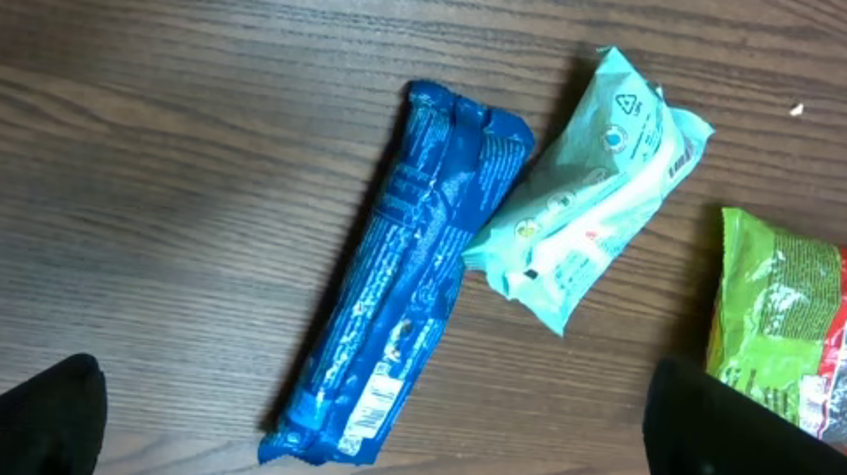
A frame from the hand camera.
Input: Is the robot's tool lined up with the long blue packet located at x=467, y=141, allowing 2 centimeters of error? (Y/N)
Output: N.
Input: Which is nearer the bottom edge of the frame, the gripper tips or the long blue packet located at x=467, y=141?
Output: The gripper tips.
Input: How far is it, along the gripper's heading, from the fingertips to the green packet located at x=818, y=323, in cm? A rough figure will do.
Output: 17 centimeters.
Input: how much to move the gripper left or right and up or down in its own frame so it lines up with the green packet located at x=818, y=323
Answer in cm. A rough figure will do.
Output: Right by 25 centimeters and down by 13 centimeters.
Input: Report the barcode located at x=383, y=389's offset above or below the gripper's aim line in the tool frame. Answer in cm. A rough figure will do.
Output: Down by 13 centimeters.
